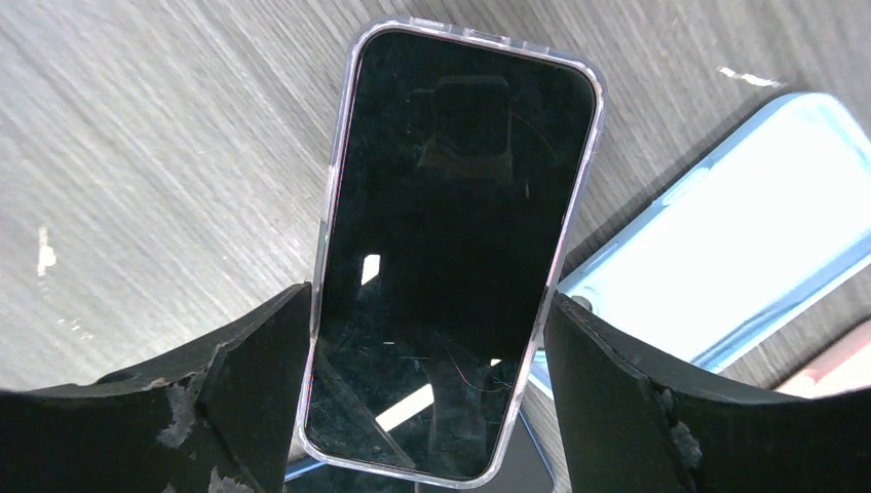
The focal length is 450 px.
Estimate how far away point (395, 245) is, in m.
0.136
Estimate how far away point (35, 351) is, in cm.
20.8
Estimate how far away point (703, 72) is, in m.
0.159
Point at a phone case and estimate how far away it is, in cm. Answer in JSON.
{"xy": [452, 33], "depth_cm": 12.1}
